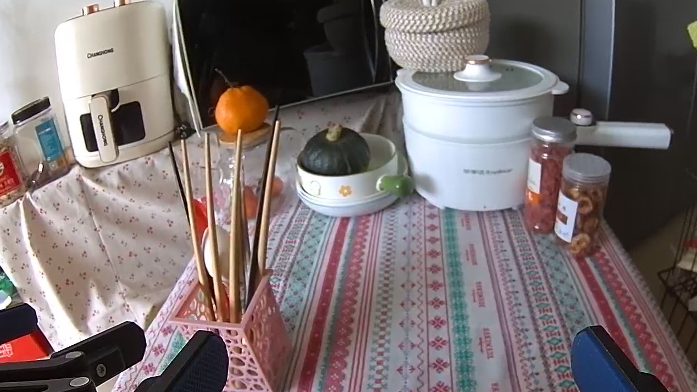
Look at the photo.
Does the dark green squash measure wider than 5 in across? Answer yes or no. No.
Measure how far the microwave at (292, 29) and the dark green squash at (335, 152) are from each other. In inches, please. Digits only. 10.6
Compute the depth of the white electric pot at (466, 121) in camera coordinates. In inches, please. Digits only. 19.8
